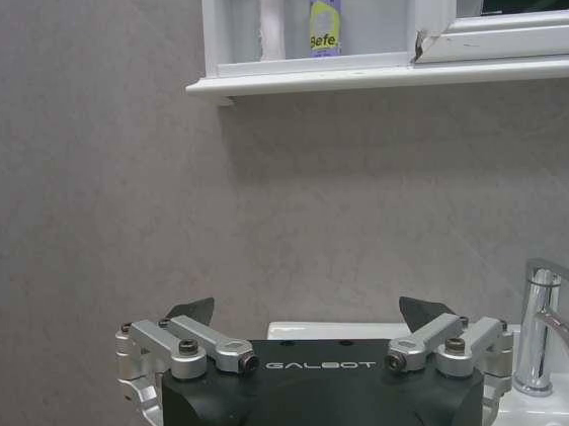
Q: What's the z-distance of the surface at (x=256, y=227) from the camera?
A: 67.0 cm
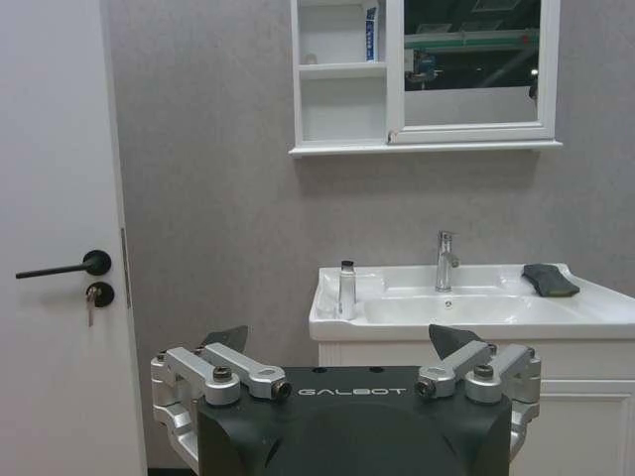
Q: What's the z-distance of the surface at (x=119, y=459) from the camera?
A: 82.6 cm
